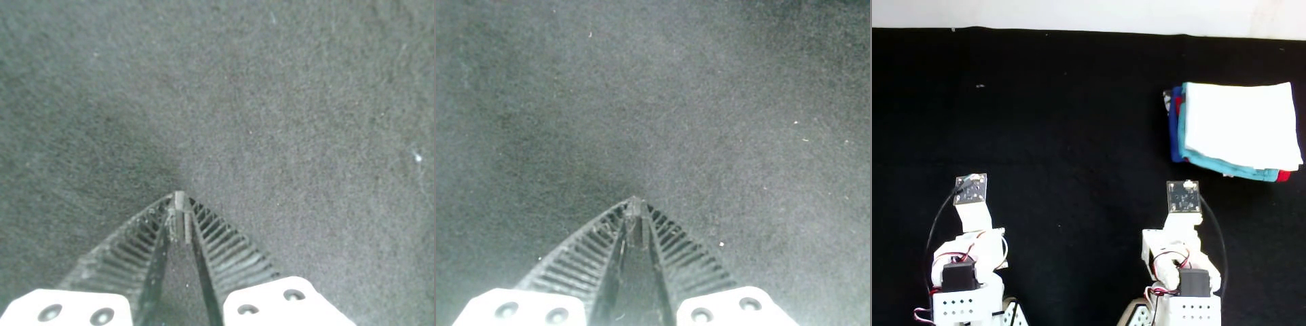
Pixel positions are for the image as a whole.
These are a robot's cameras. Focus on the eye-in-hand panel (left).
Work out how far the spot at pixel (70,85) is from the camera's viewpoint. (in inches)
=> 6.0 inches
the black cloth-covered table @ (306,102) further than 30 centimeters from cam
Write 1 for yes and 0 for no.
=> 0
